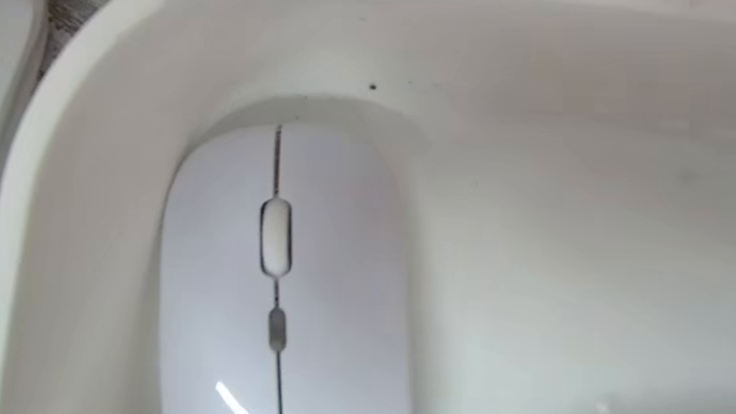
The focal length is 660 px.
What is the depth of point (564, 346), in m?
0.161
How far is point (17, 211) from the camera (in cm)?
10.5
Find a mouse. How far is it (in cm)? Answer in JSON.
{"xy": [281, 225], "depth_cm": 14.6}
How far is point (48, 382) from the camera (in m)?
0.121
